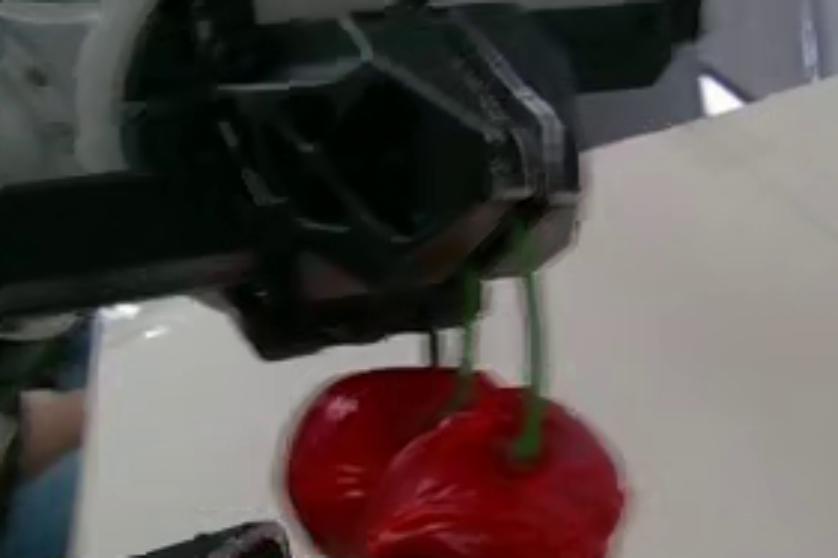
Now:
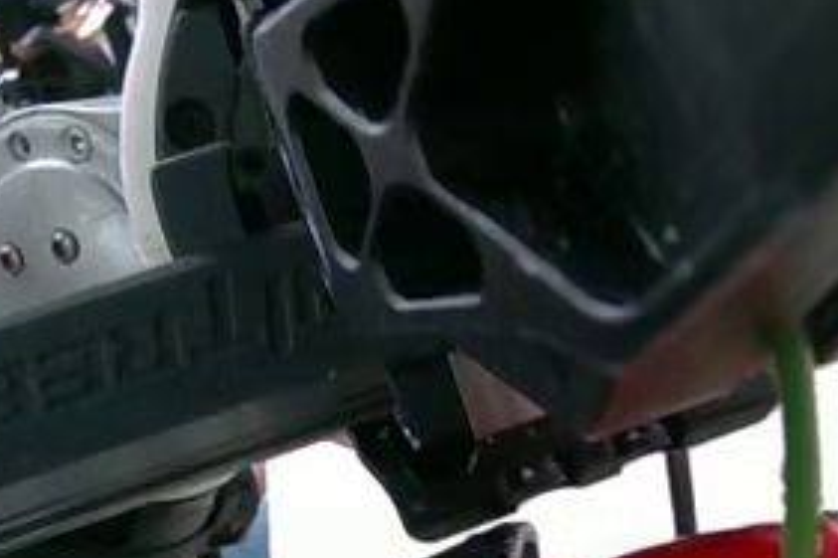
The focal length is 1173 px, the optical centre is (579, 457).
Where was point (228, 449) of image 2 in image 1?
moved
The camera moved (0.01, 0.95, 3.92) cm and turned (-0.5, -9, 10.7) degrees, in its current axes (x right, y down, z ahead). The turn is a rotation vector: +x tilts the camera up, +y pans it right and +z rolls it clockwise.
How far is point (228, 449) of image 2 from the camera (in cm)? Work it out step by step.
Match in image 1: it moved, so can't triangulate
Estimated depth: about 10.7 cm
